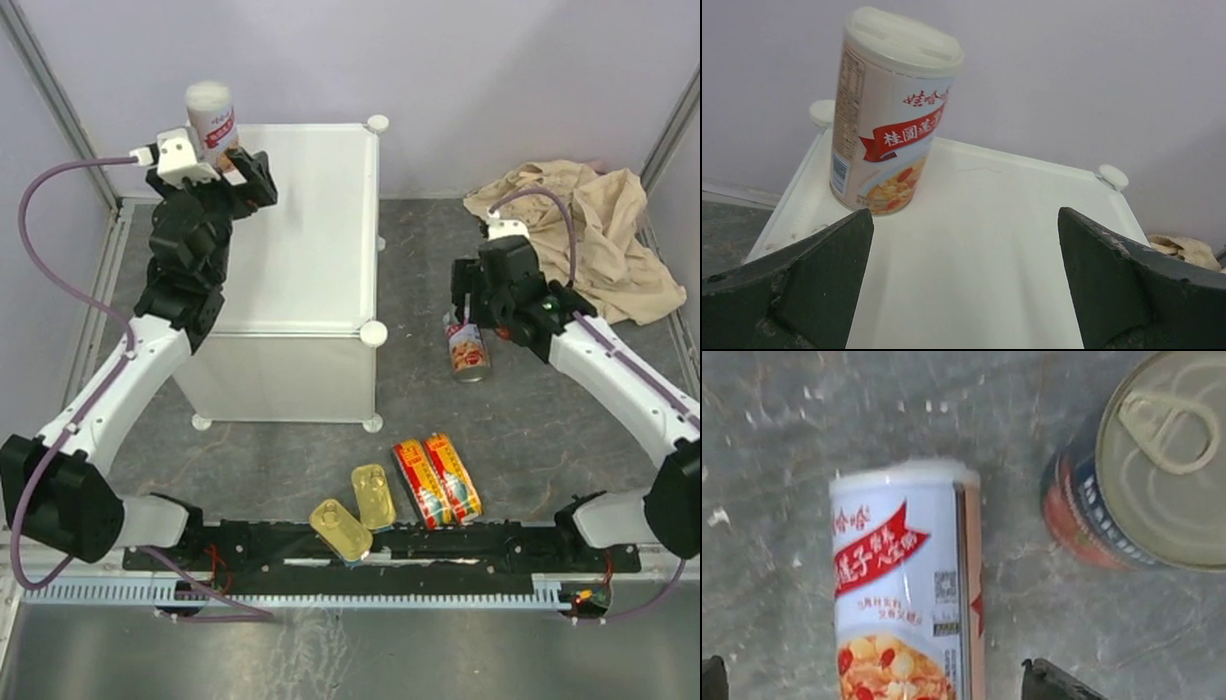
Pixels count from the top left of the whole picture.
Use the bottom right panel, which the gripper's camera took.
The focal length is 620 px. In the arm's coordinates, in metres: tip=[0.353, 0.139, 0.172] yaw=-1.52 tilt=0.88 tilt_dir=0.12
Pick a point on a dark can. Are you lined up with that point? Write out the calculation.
Dark can: pixel (1204, 451)
Going straight down, the gripper lands at: (897, 649)
Gap right in the picture ~ 0.100 m
Gap up in the picture ~ 0.066 m
Picture right, in the arm's axes = (cos(yaw), sin(yaw)) = (cos(-1.52), sin(-1.52)) = (0.051, -0.999)
Picture up, in the arm's axes = (-sin(yaw), cos(yaw)) = (0.999, 0.051)
Move = gap right * picture right + gap up * picture up = 0.100 * (0.051, -0.999) + 0.066 * (0.999, 0.051) = (0.071, -0.097) m
New position = tip + move = (0.353, 0.139) + (0.071, -0.097) = (0.424, 0.042) m
Distance to move = sqrt(0.071**2 + (-0.097)**2) = 0.120 m
Lined up (within 0.02 m)? 0.120 >= 0.02, so no
